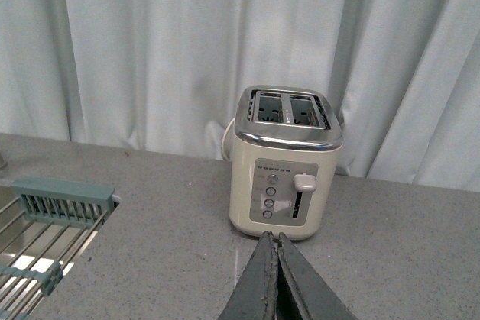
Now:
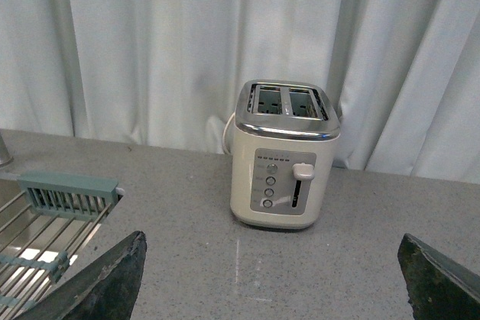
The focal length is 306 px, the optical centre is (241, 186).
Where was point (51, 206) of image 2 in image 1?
[46, 213]
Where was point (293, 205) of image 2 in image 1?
[294, 216]
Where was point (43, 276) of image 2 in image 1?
[35, 287]
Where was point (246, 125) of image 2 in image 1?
[246, 134]
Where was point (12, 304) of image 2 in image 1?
[3, 317]
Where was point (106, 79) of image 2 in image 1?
[103, 83]
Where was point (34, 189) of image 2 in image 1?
[28, 196]
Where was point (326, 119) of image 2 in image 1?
[328, 128]
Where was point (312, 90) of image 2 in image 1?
[313, 97]
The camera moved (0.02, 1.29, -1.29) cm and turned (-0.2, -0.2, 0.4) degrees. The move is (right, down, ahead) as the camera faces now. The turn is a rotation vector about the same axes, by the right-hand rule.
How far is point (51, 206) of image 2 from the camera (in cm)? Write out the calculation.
Same point in image 1: (46, 213)
Lens distortion: small
Without the rotation = (46, 213) rotated by (0.2, 0.2, -0.4) degrees = (48, 213)
Shift in y = 213 − 206 = 7 px, too small to triangulate
Depth by eye ≈ 60.4 cm
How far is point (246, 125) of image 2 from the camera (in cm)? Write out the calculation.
Same point in image 1: (246, 134)
Lens distortion: small
Without the rotation = (246, 134) rotated by (0.2, 0.2, -0.4) degrees = (247, 133)
Shift in y = 133 − 125 = 8 px, too small to triangulate
Depth by eye ≈ 40.7 cm
